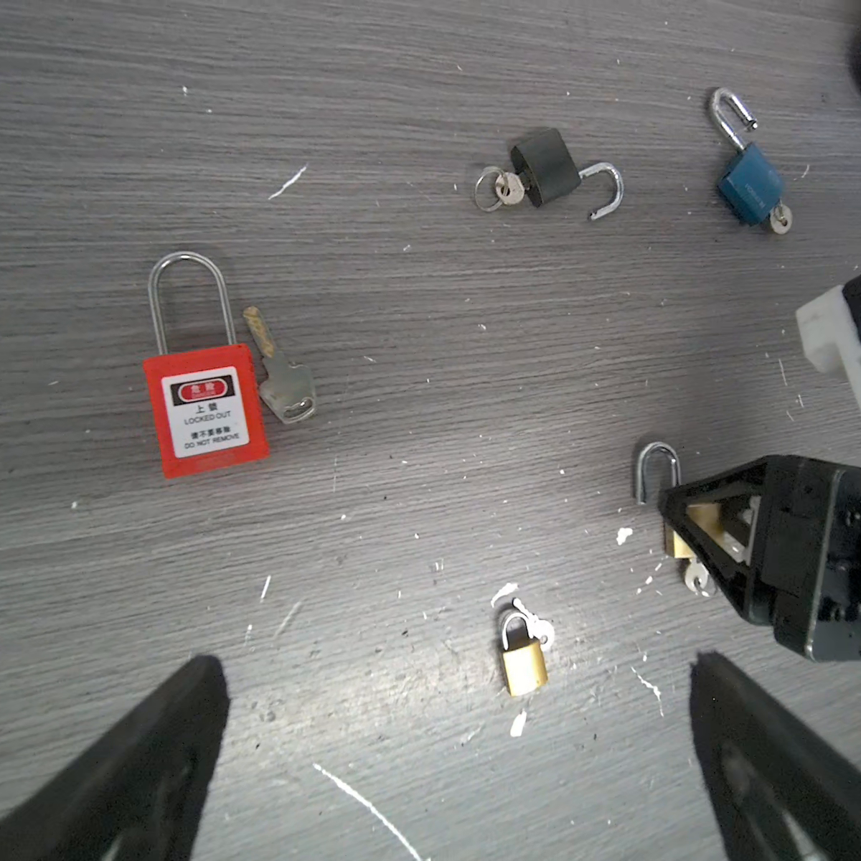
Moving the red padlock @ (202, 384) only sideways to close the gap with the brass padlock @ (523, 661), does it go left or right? right
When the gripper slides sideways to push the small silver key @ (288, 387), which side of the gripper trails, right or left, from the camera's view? right
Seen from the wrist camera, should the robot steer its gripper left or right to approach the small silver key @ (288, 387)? left
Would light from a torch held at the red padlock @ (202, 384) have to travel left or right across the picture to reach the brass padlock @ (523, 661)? right
